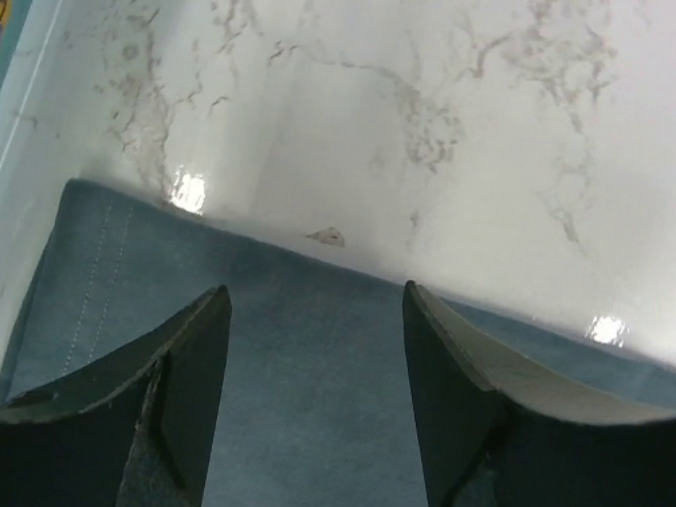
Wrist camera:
Judging from the image, how far is the spot at pixel x=395, y=272 from the spot at pixel x=527, y=475? In centimetres, please. Answer: In the real scene, the spot at pixel x=395, y=272 and the spot at pixel x=527, y=475 are separated by 10.7 cm, point to point.
Find the distance between the spot at pixel x=555, y=404 and the camera. In centimetres, please. Answer: The picture puts the spot at pixel x=555, y=404 at a depth of 7.2 cm.
I wonder if the spot at pixel x=38, y=126 is further away from the camera than the spot at pixel x=185, y=358. (yes/no) Answer: yes
Estimate the distance that separates the spot at pixel x=12, y=122 and the spot at pixel x=38, y=126. In centimetres, please. Answer: The spot at pixel x=12, y=122 and the spot at pixel x=38, y=126 sit about 0.7 cm from each other.
Please verify whether the lens is less than 10 cm from the spot at pixel x=527, y=475. (yes/no) Answer: yes
Need depth of the spot at pixel x=12, y=122 from the camera. In centimetres, please. Answer: In this image, the depth of the spot at pixel x=12, y=122 is roughly 14.7 cm.
What distance is the spot at pixel x=395, y=272 from the camera at? In centimetres, please. Answer: The spot at pixel x=395, y=272 lies at roughly 16.7 cm from the camera.
